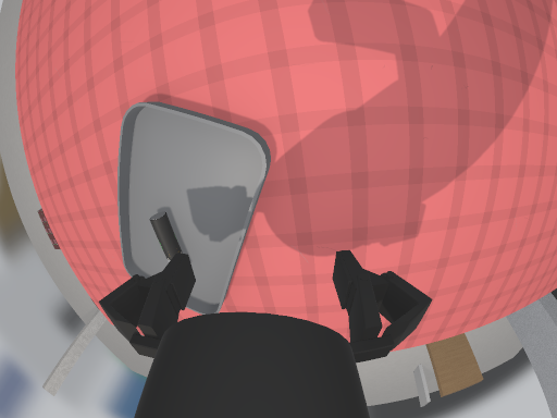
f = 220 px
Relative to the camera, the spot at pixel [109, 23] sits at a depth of 9 centimetres.
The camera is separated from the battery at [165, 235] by 15 centimetres.
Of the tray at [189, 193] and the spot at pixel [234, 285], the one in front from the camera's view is the tray at [189, 193].
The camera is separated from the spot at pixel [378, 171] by 13 centimetres.
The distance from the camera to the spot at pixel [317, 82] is 11 centimetres.
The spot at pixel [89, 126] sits 13 centimetres from the camera.
